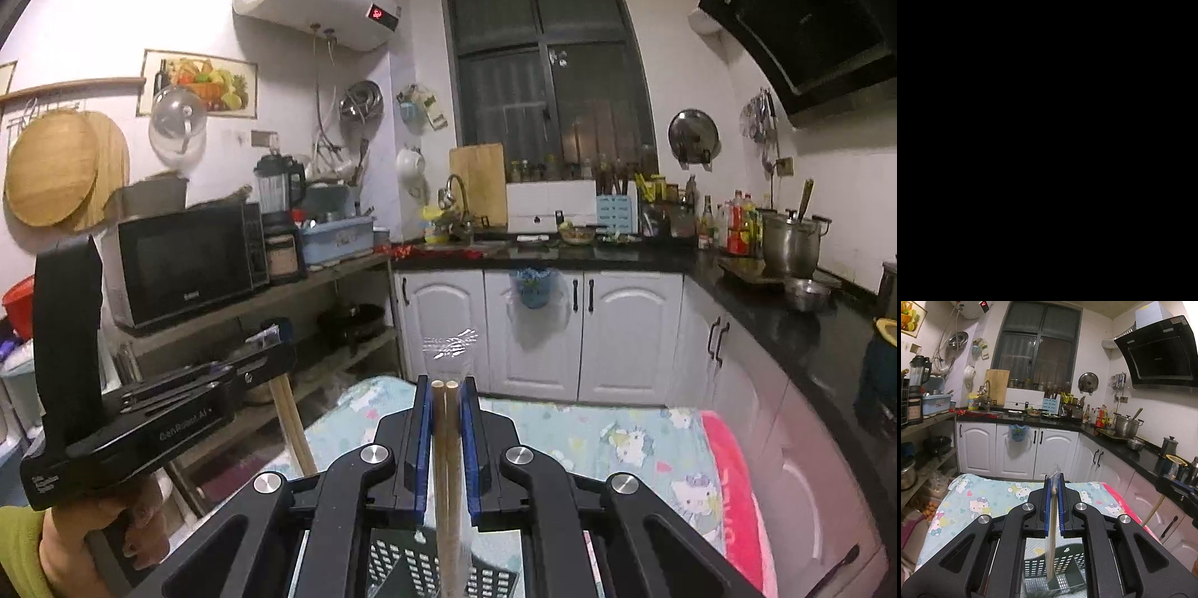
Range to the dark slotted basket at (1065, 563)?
24 cm.
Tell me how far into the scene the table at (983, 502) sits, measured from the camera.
47 cm.
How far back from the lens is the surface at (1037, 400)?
175 cm.
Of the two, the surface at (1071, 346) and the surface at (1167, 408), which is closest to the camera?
The surface at (1167, 408).
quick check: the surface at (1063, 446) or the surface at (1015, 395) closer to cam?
The surface at (1063, 446).
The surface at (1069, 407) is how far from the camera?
175 cm.
